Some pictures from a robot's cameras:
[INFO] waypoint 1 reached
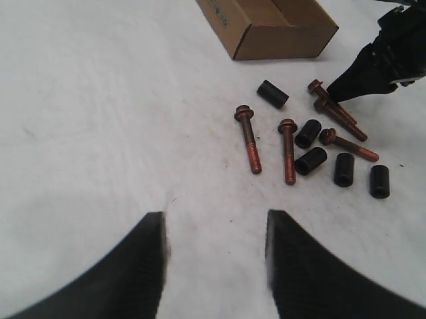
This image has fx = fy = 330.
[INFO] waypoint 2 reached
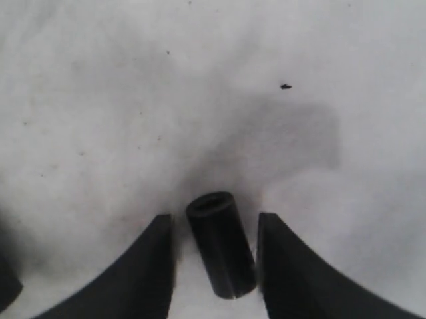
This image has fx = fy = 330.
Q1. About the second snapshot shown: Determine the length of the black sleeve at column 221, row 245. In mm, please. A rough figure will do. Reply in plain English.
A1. The estimated length of the black sleeve at column 221, row 245 is 38mm.

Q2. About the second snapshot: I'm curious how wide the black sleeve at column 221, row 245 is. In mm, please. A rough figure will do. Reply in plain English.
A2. The width of the black sleeve at column 221, row 245 is 18mm.

